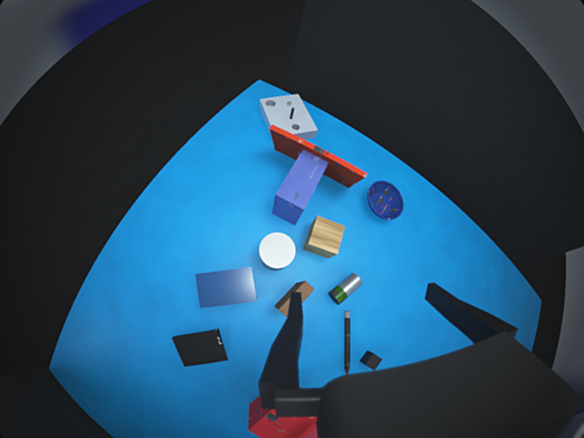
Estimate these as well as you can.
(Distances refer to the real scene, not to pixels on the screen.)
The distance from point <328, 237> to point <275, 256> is 0.082 m.
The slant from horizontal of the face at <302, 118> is 0°.
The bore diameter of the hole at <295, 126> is 0.016 m.
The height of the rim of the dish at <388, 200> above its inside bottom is 0.022 m.
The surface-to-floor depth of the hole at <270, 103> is 0.016 m.
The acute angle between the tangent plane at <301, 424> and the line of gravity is 90°.
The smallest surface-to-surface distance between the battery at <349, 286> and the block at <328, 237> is 0.041 m.
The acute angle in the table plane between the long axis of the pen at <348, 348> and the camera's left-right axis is 89°.
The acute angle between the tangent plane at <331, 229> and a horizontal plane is 0°.
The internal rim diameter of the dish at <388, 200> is 0.072 m.
